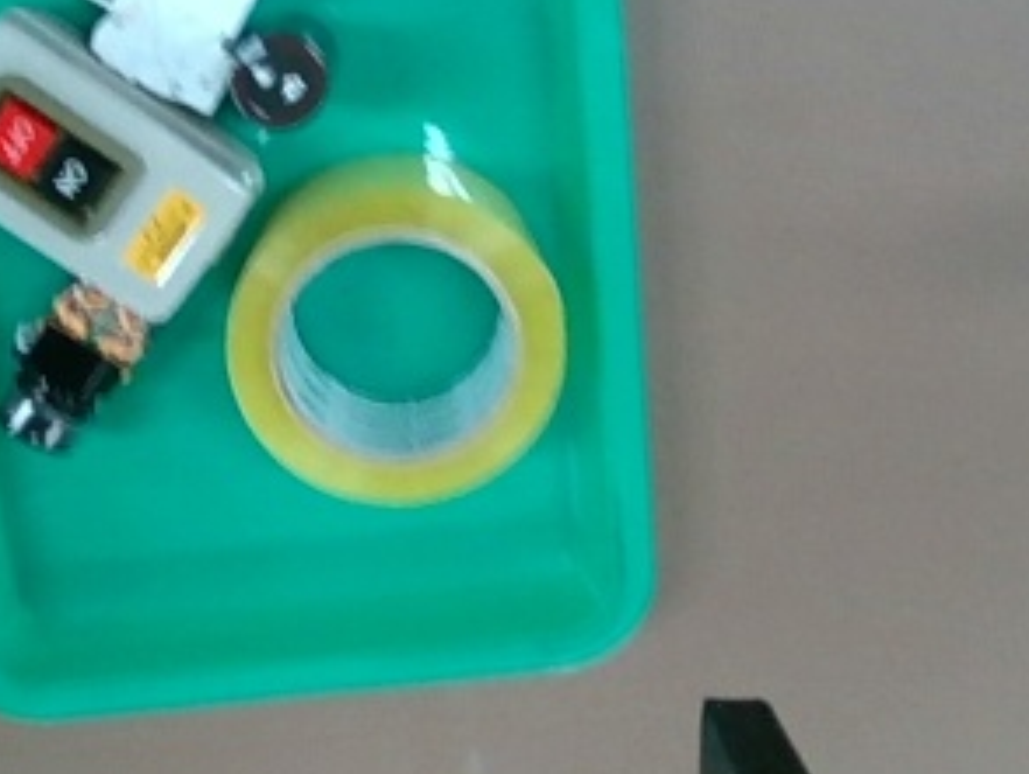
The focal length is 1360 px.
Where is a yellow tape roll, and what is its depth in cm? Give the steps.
Location: (425, 450)
Edge pixels: (306, 189), (478, 482)
Size in pixels = √((478 - 306)² + (482 - 189)²) = 340 px
Real size ≈ 11.4 cm
Depth = focal length × real size / size in pixels = 1360 × 11.4 / 340 = 45.6 cm
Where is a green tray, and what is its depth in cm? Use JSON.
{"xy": [152, 569], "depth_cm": 51.8}
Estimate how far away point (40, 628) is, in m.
0.516
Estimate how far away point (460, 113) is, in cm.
47.2
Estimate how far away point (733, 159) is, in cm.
47.9
